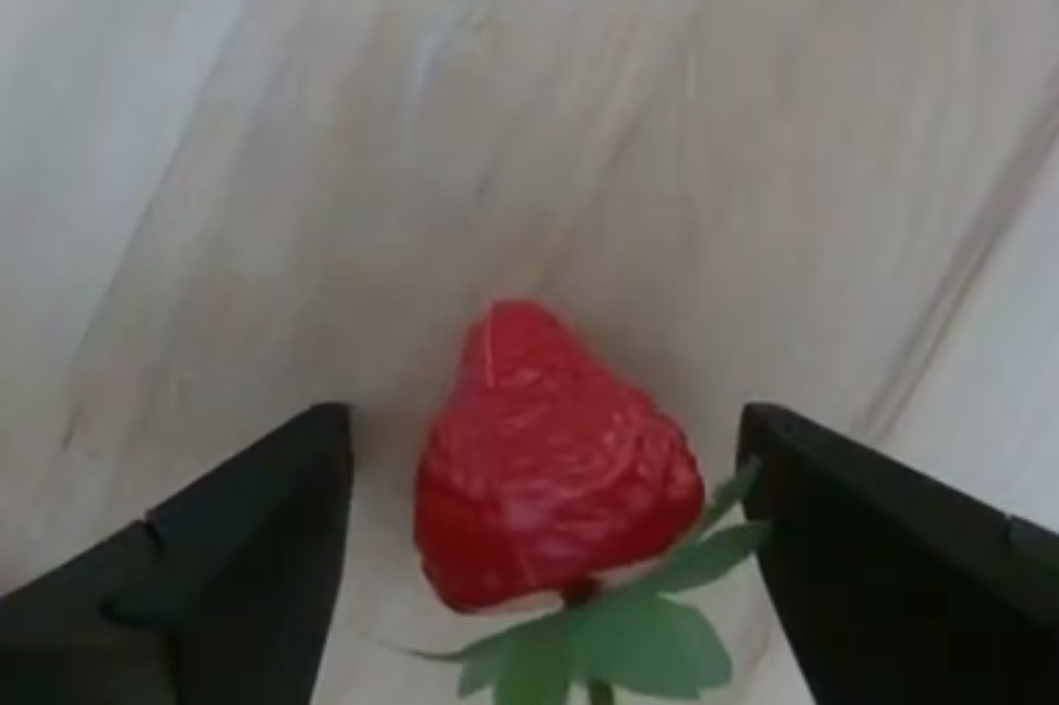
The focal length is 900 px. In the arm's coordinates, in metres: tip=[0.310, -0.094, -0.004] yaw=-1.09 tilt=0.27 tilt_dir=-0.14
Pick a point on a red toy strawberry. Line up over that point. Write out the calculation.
Red toy strawberry: at (551, 493)
Going straight down, the gripper lands at: (551, 452)
Gap right in the image ≈ -0.005 m
Gap up in the image ≈ 0.003 m
Image right, in the arm's axes = (cos(yaw), sin(yaw)) = (cos(-1.09), sin(-1.09)) = (0.462, -0.887)
Image up, in the arm's axes = (-sin(yaw), cos(yaw)) = (0.887, 0.462)
Move = gap right × image right + gap up × image up = -0.005 × (0.462, -0.887) + 0.003 × (0.887, 0.462) = (0.000, 0.006) m
New position = tip + move = (0.310, -0.094) + (0.000, 0.006) = (0.310, -0.088) m
Length of the move = √(0.000² + 0.006²) = 0.006 m
Lined up before moving (within 0.02 m)? 0.006 < 0.02, so yes
